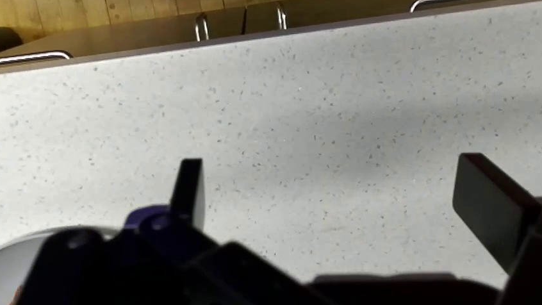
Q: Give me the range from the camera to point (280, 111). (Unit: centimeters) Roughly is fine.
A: 35 cm.
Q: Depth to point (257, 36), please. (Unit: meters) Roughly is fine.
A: 0.34 m.
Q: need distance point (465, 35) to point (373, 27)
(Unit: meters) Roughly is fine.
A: 0.07 m.
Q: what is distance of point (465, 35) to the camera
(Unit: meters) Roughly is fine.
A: 0.34 m.
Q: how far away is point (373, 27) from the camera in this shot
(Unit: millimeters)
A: 331 mm.
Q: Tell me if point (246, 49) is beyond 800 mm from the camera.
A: No.
